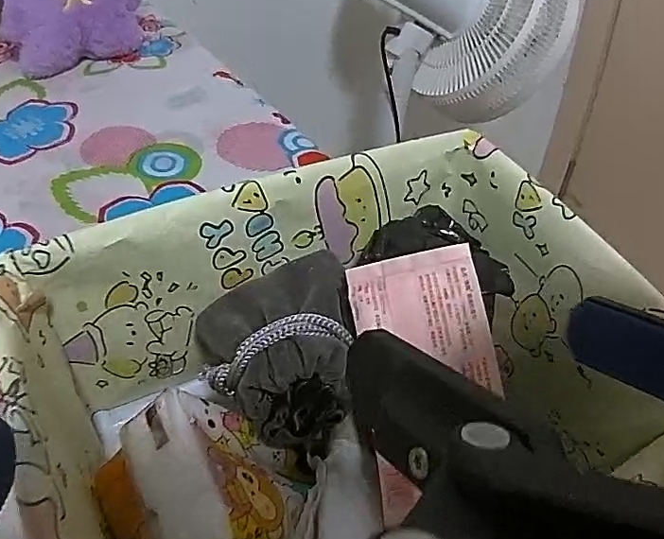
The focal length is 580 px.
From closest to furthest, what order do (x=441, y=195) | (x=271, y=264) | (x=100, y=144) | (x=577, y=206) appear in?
(x=271, y=264) → (x=441, y=195) → (x=100, y=144) → (x=577, y=206)

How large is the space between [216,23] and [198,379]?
1.948 ft

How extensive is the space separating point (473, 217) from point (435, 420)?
0.16 m

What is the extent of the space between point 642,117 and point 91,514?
1186mm

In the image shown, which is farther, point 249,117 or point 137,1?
point 137,1

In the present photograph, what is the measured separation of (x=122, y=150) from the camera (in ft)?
1.24

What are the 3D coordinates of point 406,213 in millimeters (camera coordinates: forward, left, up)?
(236, -31, 23)

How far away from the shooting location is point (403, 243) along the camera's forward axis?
0.21 meters

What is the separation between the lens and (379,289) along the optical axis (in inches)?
6.92

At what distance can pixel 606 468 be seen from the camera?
0.651 feet

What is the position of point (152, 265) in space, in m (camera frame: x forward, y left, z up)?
(0.186, 0.059, 0.001)

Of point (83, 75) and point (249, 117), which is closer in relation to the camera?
point (249, 117)

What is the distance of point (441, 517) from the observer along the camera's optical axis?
6.7cm

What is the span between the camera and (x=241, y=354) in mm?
170

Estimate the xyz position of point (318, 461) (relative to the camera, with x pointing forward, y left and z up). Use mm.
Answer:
(172, 3, -59)

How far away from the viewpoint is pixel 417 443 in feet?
0.28

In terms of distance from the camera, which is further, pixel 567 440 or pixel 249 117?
pixel 249 117

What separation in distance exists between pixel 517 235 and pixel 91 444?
6.90 inches

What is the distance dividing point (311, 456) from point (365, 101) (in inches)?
32.61

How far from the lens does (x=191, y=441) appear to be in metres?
0.14

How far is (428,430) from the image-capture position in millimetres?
89

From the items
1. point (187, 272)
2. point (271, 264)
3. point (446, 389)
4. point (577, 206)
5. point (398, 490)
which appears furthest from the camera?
point (577, 206)

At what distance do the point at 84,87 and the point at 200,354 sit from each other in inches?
13.01
